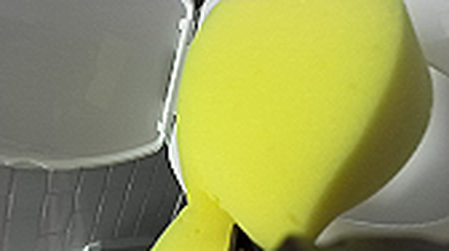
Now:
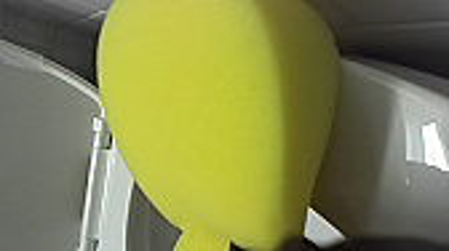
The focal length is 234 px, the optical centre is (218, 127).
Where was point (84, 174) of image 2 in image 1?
[168, 66]
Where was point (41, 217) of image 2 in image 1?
[138, 93]
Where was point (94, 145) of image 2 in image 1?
[180, 42]
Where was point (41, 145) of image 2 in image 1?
[141, 35]
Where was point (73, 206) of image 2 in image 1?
[159, 90]
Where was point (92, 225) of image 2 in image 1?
[173, 105]
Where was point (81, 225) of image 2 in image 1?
[164, 105]
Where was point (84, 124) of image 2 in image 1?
[171, 22]
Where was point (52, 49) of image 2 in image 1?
out of view
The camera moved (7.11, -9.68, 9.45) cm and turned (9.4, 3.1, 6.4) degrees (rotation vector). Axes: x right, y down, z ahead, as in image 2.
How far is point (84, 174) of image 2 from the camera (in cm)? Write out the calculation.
Same point in image 1: (168, 66)
Lens distortion: small
Corrected for the turn = (168, 66) rotated by (-9.4, -3.1, -6.4) degrees = (152, 112)
Parallax in x = 152 - 84 = 68 px
Pixels from centre = 152 - 218 = -66 px
Depth = (focal length * move right - pixels from centre * move ahead) / parallax = (234 * 7.11 - (-66) * 9.45) / 68 = (1663.74 - (-623.7)) / 68 = 2287.44 / 68 = 33.6 cm
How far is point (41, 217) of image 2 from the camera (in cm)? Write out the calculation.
Same point in image 1: (138, 93)
Lens distortion: small
Corrected for the turn = (138, 93) rotated by (-9.4, -3.1, -6.4) degrees = (123, 141)
Parallax in x = 123 - 41 = 82 px
Pixels from centre = 123 - 218 = -95 px
Depth = (focal length * move right - pixels from centre * move ahead) / parallax = (234 * 7.11 - (-95) * 9.45) / 82 = (1663.74 - (-897.75)) / 82 = 2561.49 / 82 = 31.2 cm
